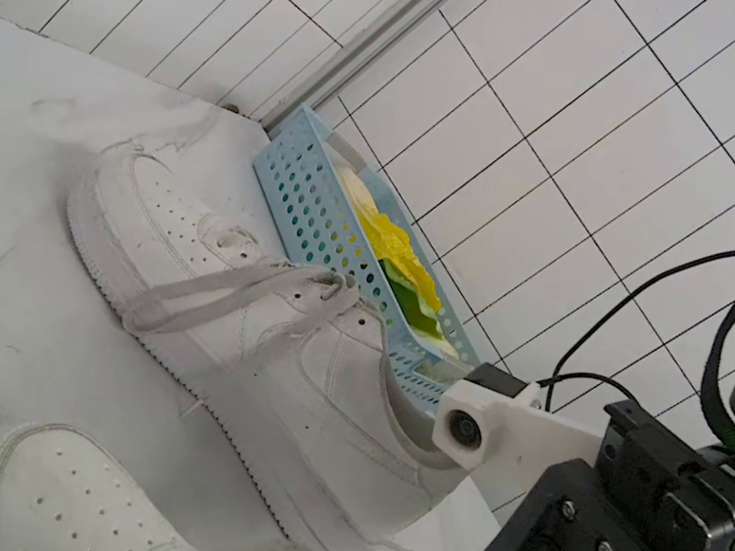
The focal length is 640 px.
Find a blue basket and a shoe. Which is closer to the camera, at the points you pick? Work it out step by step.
Blue basket: at (308, 202), depth ~ 60.7 cm
Shoe: at (265, 332), depth ~ 34.8 cm
Compare the depths: 34.8 < 60.7
Closer: shoe
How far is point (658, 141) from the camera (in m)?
0.702
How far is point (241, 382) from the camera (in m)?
0.352
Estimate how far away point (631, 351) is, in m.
0.715
